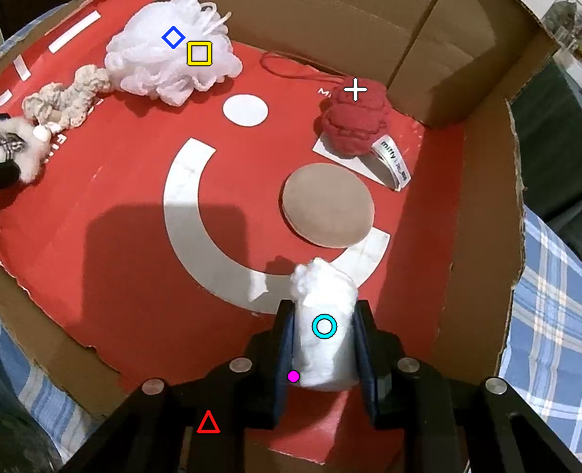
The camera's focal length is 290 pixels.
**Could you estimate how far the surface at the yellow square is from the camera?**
about 5.6 in

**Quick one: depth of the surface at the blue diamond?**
about 5.1 in

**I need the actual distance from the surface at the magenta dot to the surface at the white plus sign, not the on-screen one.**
about 6.9 in

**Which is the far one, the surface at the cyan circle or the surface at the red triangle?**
the surface at the cyan circle

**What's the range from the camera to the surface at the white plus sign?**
about 7.0 in

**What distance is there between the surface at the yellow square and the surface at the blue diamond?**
about 0.8 in

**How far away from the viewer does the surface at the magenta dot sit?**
about 3.7 in

